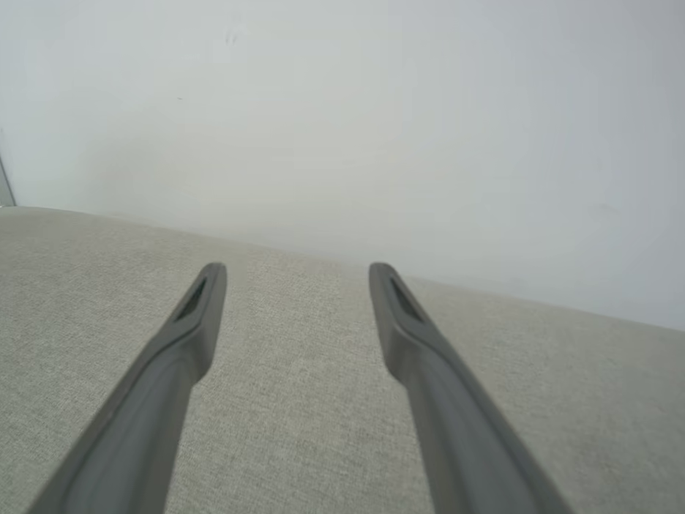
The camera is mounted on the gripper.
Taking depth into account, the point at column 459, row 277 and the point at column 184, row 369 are 55.8 centimetres apart.
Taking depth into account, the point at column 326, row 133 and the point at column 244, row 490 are 47.7 centimetres apart.
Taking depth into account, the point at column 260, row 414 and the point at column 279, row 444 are 2.4 centimetres apart.
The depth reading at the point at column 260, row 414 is 21.8 centimetres.
